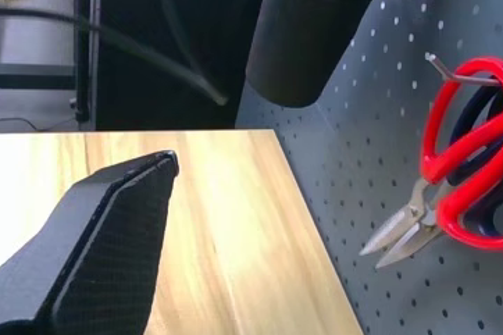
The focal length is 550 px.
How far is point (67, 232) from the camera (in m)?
0.072
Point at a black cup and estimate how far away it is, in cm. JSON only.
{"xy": [313, 9], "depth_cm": 34.4}
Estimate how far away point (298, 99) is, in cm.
39.8
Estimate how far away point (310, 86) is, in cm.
39.4
